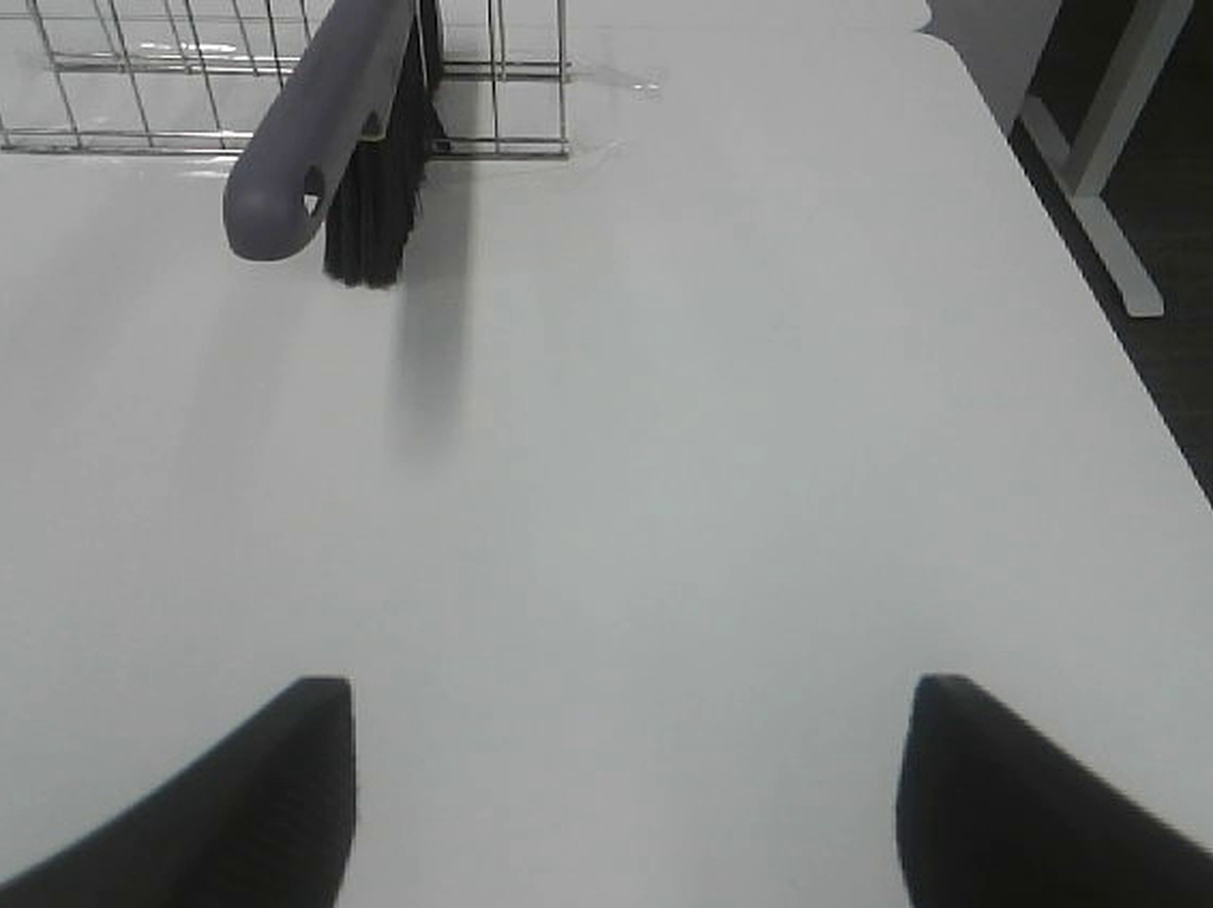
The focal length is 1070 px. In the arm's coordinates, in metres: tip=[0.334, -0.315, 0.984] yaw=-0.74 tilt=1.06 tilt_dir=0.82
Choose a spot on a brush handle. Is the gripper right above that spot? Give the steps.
Brush handle: pixel (333, 101)
Spot straight below the gripper: below the image
Error right in the image ≈ -0.089 m
Error up in the image ≈ 0.263 m
Image right, in the arm's axes = (cos(yaw), sin(yaw)) = (cos(-0.74), sin(-0.74)) = (0.738, -0.674)
Image up, in the arm's axes = (-sin(yaw), cos(yaw)) = (0.674, 0.738)
Move = error right × image right + error up × image up = -0.089 × (0.738, -0.674) + 0.263 × (0.674, 0.738) = (0.112, 0.254) m
New position = tip + move = (0.334, -0.315) + (0.112, 0.254) = (0.446, -0.061) m
Length of the move = √(0.112² + 0.254²) = 0.278 m
Lined up (within 0.02 m)? 0.278 ≥ 0.02, so no
